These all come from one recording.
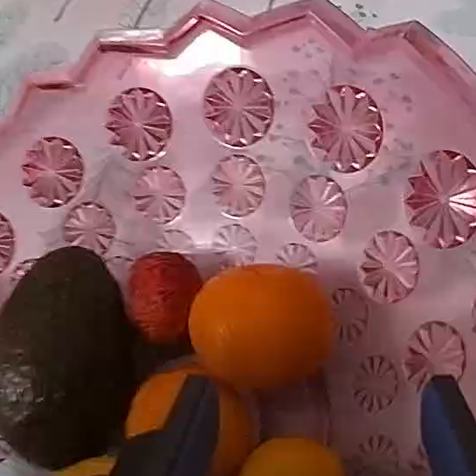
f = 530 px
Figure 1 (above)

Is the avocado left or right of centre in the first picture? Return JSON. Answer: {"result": "left"}
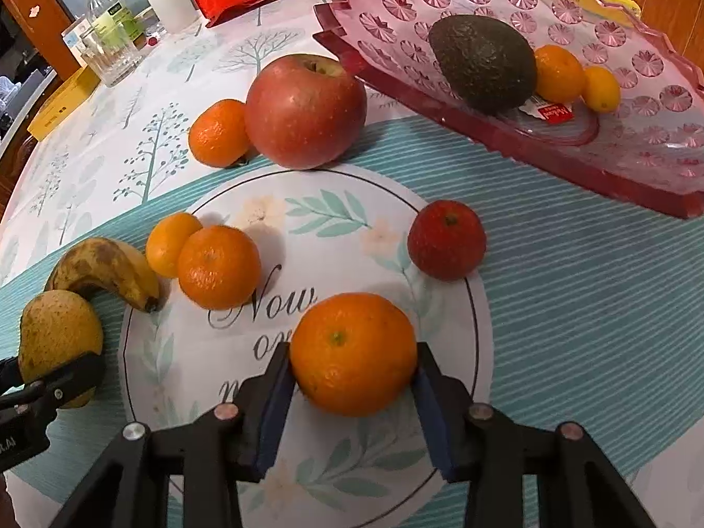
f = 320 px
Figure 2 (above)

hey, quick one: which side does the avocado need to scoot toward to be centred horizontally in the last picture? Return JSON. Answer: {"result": "left"}
